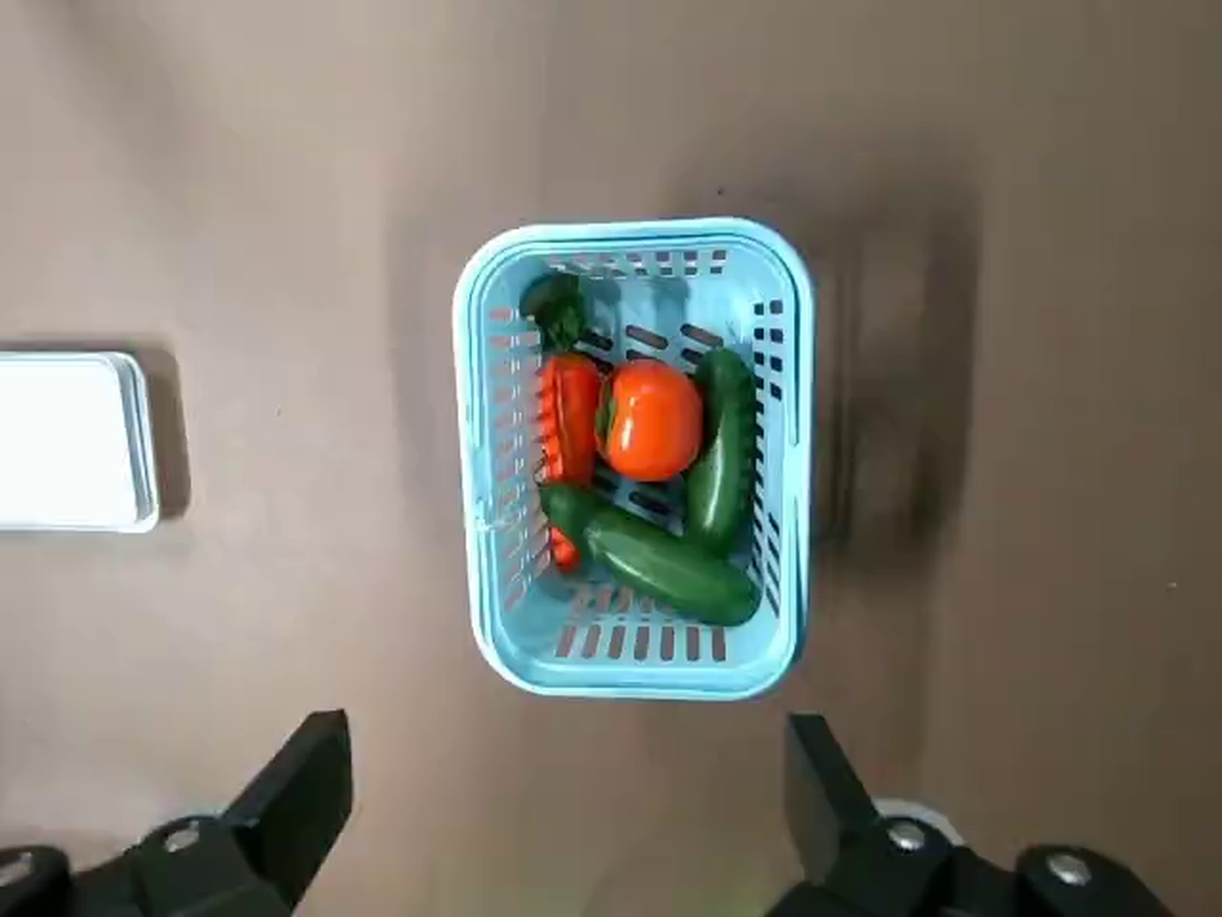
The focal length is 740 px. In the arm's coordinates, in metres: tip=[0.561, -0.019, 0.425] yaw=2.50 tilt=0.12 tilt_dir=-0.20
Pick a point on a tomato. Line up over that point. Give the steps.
Tomato: pixel (652, 421)
Where the gripper would land: (658, 458)
Offset right in the image: about -0.004 m
Offset up in the image: about 0.025 m
Image right, in the arm's axes = (cos(yaw), sin(yaw)) = (cos(2.50), sin(2.50)) = (-0.801, 0.598)
Image up, in the arm's axes = (-sin(yaw), cos(yaw)) = (-0.598, -0.801)
Move = offset right * image right + offset up * image up = -0.004 * (-0.801, 0.598) + 0.025 * (-0.598, -0.801) = (-0.012, -0.022) m
Target = tip + move = (0.561, -0.019) + (-0.012, -0.022) = (0.549, -0.041) m
Distance to move = sqrt((-0.012)^2 + (-0.022)^2) = 0.025 m
Lined up to begin with (within 0.02 m)? 0.025 >= 0.02, so no
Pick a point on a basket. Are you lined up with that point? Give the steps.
Basket: pixel (676, 287)
Where the gripper would land: (658, 458)
Offset right in the image: about 0.010 m
Offset up in the image: about 0.115 m
Image right, in the arm's axes = (cos(yaw), sin(yaw)) = (cos(2.50), sin(2.50)) = (-0.801, 0.598)
Image up, in the arm's axes = (-sin(yaw), cos(yaw)) = (-0.598, -0.801)
Move = offset right * image right + offset up * image up = 0.010 * (-0.801, 0.598) + 0.115 * (-0.598, -0.801) = (-0.077, -0.086) m
Target = tip + move = (0.561, -0.019) + (-0.077, -0.086) = (0.484, -0.105) m
Distance to move = sqrt((-0.077)^2 + (-0.086)^2) = 0.115 m
Lined up (within 0.02 m)? 0.115 >= 0.02, so no
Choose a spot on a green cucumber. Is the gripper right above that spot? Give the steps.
Green cucumber: pixel (659, 564)
Where the gripper would land: (658, 458)
Offset right in the image: about 0.002 m
Offset up in the image: about -0.071 m
Image right, in the arm's axes = (cos(yaw), sin(yaw)) = (cos(2.50), sin(2.50)) = (-0.801, 0.598)
Image up, in the arm's axes = (-sin(yaw), cos(yaw)) = (-0.598, -0.801)
Move = offset right * image right + offset up * image up = 0.002 * (-0.801, 0.598) + (-0.071) * (-0.598, -0.801) = (0.041, 0.058) m
Target = tip + move = (0.561, -0.019) + (0.041, 0.058) = (0.602, 0.039) m
Distance to move = sqrt(0.041^2 + 0.058^2) = 0.071 m
Lined up (within 0.02 m)? 0.071 >= 0.02, so no
